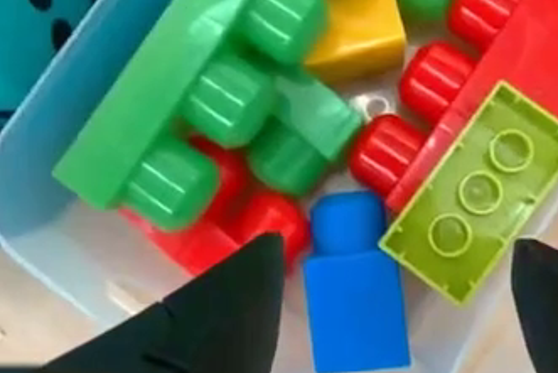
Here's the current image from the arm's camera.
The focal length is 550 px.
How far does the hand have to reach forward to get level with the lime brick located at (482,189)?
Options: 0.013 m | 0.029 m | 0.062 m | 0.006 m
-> 0.062 m
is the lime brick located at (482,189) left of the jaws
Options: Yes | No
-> No
